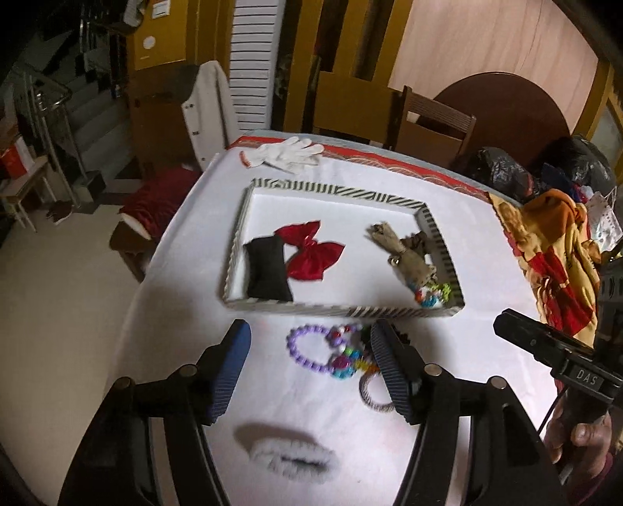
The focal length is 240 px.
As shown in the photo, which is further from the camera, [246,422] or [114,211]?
[114,211]

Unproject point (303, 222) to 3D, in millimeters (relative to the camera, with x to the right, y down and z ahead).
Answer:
(-15, -63, 386)

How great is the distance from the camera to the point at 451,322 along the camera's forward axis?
0.320 meters

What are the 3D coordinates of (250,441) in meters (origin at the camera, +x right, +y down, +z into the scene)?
(-0.065, 0.192, 0.195)

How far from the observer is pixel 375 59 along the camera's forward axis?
721mm

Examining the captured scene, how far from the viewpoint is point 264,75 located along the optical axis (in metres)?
0.802

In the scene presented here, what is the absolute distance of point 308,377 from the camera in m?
0.250

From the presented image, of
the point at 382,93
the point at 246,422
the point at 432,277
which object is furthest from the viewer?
the point at 382,93

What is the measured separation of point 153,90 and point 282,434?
3.818 ft

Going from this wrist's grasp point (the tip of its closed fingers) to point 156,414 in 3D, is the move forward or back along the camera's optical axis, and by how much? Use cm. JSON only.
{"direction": "back", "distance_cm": 7.4}

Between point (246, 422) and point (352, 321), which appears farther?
point (352, 321)

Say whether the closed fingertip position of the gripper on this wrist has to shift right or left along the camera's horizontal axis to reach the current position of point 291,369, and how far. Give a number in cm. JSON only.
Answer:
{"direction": "left", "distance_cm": 2.3}

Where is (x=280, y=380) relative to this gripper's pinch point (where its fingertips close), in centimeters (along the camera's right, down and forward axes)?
(-3.6, 9.8, 11.3)

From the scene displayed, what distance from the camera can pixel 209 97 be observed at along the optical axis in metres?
0.706

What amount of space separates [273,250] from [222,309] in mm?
100

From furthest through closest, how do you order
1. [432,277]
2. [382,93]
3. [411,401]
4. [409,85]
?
[409,85]
[382,93]
[432,277]
[411,401]

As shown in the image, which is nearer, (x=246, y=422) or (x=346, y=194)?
(x=246, y=422)

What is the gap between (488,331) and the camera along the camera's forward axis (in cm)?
31.9

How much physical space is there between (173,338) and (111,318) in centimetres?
108.2

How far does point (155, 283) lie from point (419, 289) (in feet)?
1.256

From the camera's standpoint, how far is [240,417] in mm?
210

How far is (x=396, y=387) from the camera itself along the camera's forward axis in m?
0.078

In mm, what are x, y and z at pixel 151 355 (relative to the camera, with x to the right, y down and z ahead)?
(-195, 114, 227)

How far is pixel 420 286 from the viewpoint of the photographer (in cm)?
33.0

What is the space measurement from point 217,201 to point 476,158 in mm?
1022

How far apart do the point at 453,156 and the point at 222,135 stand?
3.450 ft

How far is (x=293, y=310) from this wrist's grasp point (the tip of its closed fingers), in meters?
0.148
